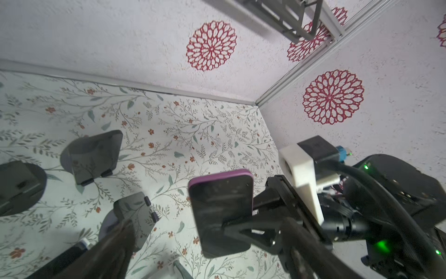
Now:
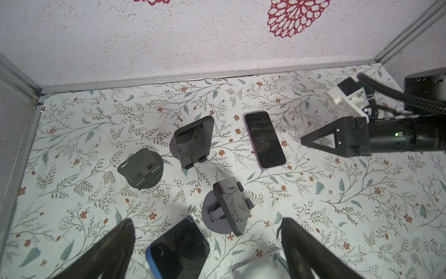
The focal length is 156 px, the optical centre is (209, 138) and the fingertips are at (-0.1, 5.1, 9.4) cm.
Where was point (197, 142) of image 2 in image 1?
[101, 154]
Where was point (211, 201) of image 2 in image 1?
[113, 220]
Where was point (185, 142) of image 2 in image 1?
[85, 153]
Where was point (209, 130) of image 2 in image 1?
[118, 143]
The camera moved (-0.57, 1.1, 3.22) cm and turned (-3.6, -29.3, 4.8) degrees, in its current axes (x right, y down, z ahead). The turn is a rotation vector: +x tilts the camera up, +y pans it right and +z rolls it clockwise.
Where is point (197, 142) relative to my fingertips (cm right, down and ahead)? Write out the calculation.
Same point in image 1: (101, 154)
Lens distortion: small
Without the rotation = (101, 154) rotated by (3.6, 29.3, -4.8) degrees = (195, 146)
Parallax in y = 146 − 142 = 4 px, too small to triangulate
Estimated depth ≈ 29.3 cm
Right of the camera ≈ -2.4 cm
Down from the camera ≈ 0.8 cm
From the fingertips = (right, down, depth) − fingertips = (-2.4, 0.8, 29.3) − (-0.1, 5.1, 9.4) = (-2.3, -4.3, 19.9) cm
If I closed now, would that point be between the fingertips? no
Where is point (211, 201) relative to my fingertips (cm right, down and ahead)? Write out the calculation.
Same point in image 1: (113, 220)
Lens distortion: small
Without the rotation = (113, 220) rotated by (3.6, 29.3, -4.8) degrees = (209, 201)
Parallax in x = 209 − 211 = -2 px, too small to triangulate
Estimated depth ≈ 34.4 cm
Right of the camera ≈ 0.4 cm
Down from the camera ≈ 13.1 cm
From the fingertips = (right, down, depth) − fingertips = (0.4, 13.1, 34.4) − (-0.1, 5.1, 9.4) = (0.5, 8.0, 25.0) cm
If I closed now, would that point be between the fingertips? no
